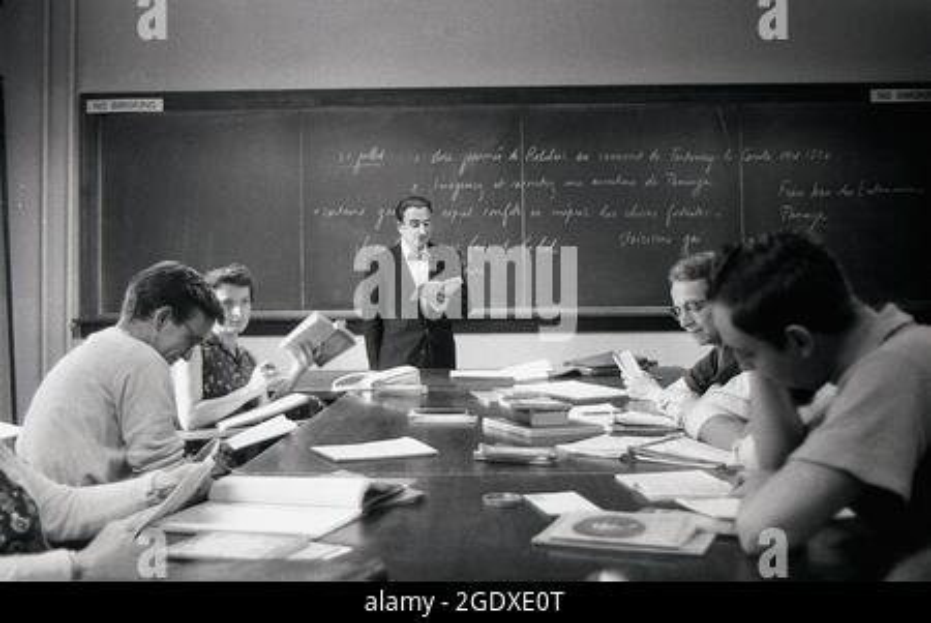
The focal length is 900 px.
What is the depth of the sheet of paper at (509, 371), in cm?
349.1
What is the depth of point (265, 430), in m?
2.28
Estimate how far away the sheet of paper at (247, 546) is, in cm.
128.7
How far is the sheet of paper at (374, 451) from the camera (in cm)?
202.9
